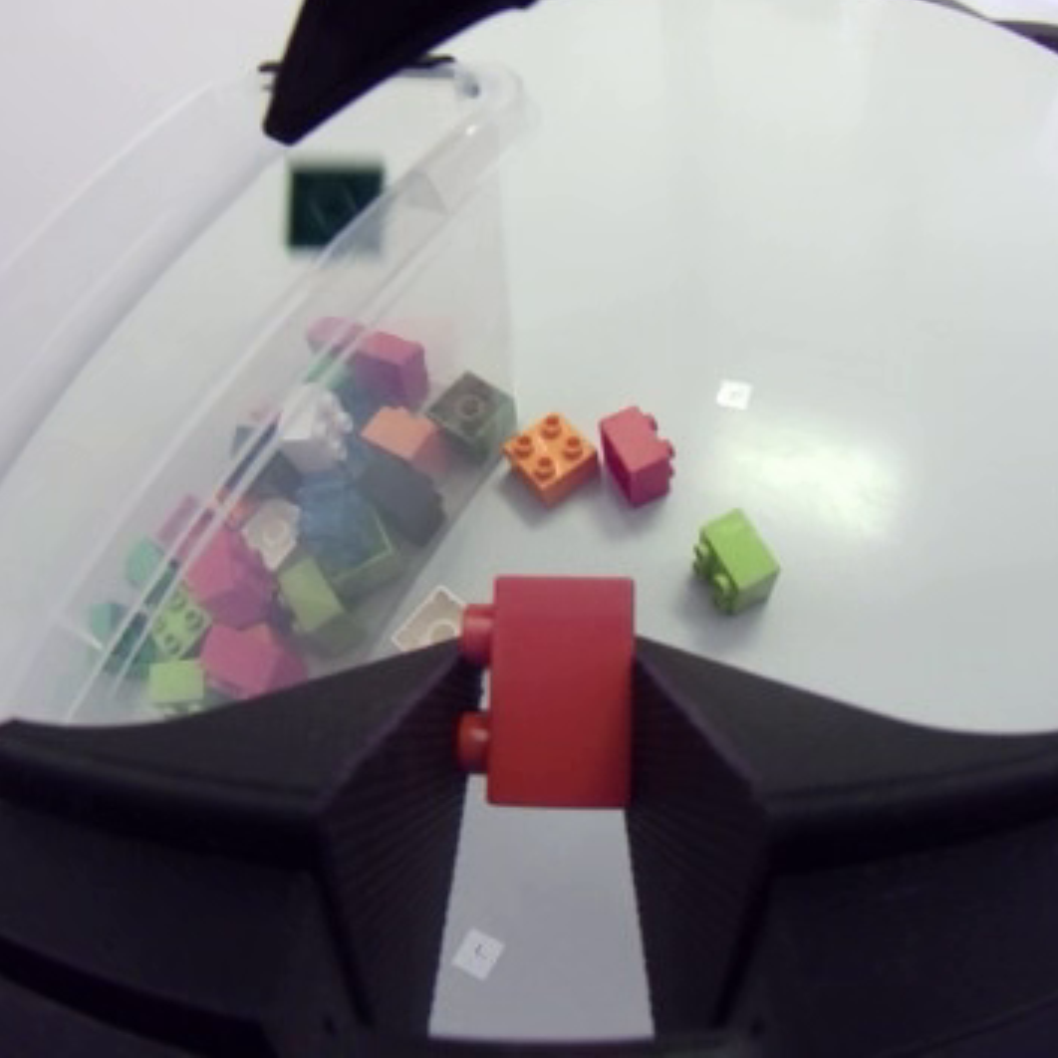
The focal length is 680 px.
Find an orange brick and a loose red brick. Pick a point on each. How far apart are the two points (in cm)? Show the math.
Orange brick: at (548, 455), depth ≈ 30.1 cm
Loose red brick: at (635, 455), depth ≈ 28.5 cm
Offset across the image ≈ 3.7 cm
Depth offset = 30.1 - 28.5 = 1.6 cm
Straight-line distance = √(offset across the image² + depth offset²) = √(3.7² + 1.6²) = 4.0 cm
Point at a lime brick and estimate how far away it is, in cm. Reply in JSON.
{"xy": [736, 557], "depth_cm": 25.3}
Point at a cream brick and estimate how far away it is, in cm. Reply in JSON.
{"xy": [428, 617], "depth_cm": 27.1}
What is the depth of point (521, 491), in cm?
32.0
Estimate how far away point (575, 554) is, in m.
0.299
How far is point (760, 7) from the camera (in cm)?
61.0
